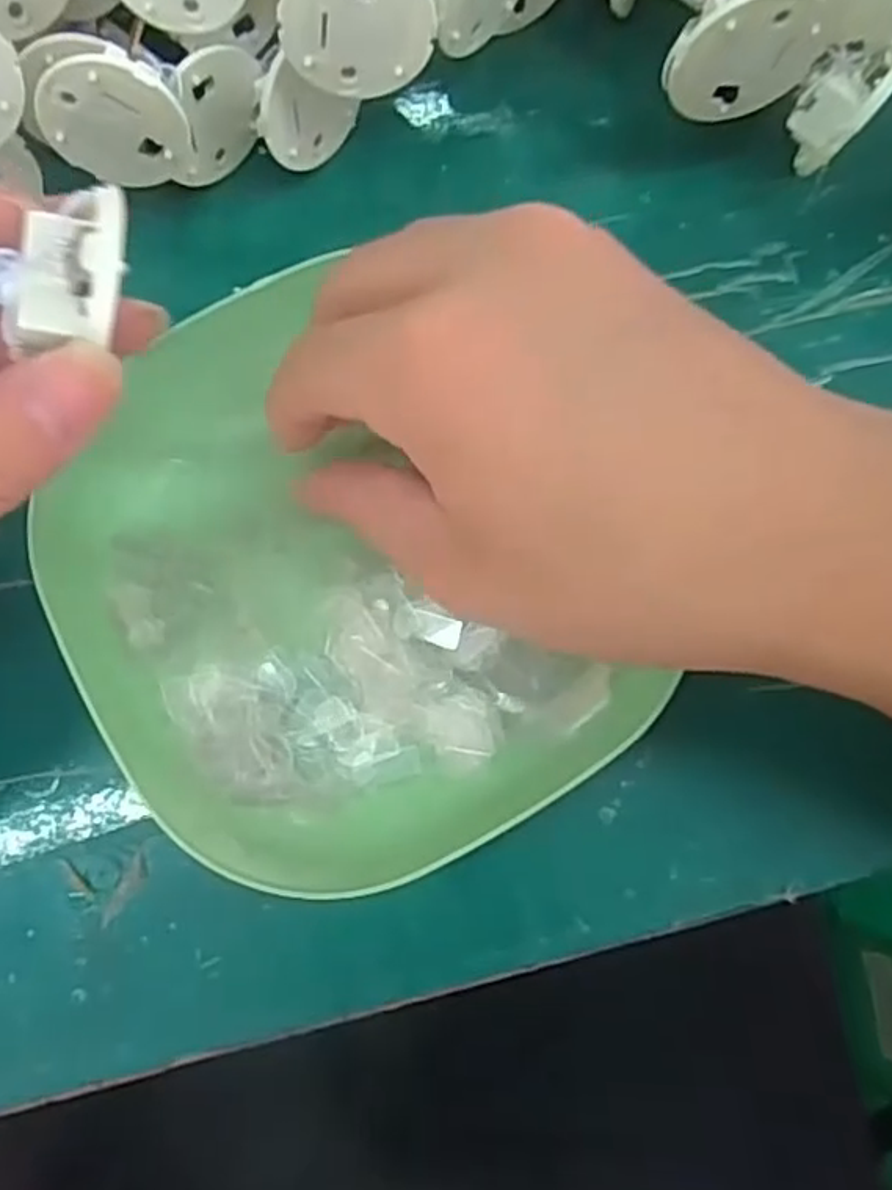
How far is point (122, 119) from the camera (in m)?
0.232
